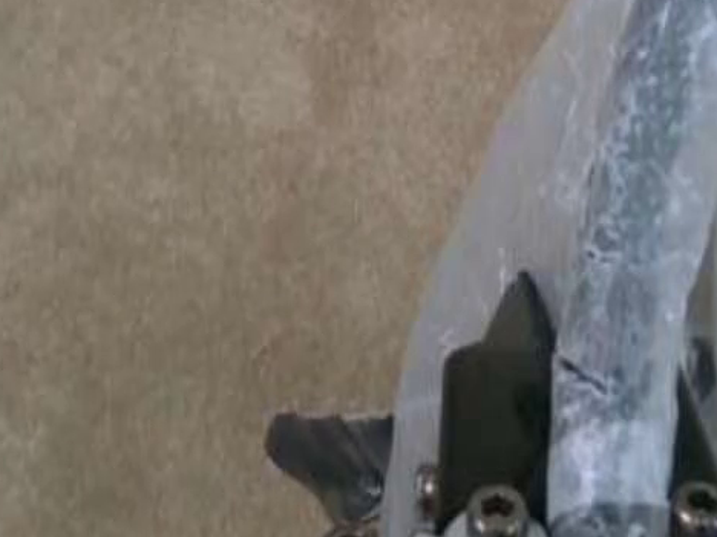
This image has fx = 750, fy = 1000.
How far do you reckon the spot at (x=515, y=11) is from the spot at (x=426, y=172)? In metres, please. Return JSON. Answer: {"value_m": 0.145}
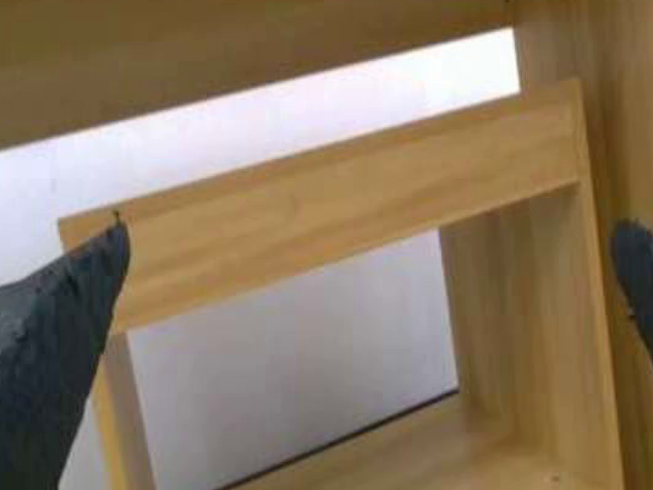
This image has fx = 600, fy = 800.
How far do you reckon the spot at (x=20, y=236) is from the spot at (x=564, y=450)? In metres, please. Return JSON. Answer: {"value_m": 0.849}
